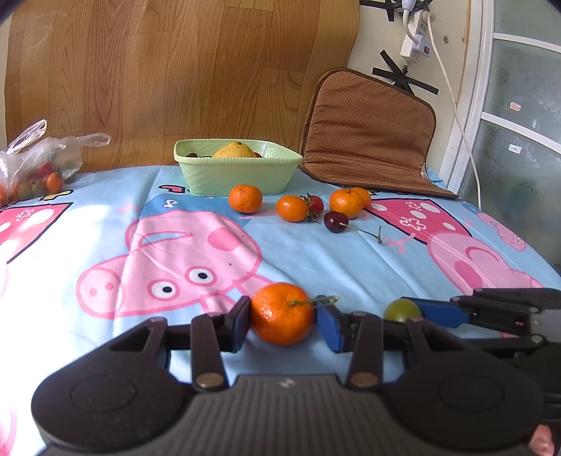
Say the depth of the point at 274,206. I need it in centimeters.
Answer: 31.0 centimeters
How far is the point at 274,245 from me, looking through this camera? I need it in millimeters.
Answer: 235 millimeters
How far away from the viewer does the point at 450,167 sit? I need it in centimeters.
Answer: 64.4 centimeters
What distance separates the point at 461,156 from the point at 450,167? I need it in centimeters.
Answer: 5.1 centimeters
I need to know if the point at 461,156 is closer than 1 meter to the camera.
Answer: Yes
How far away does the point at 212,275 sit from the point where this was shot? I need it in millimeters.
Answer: 187 millimeters
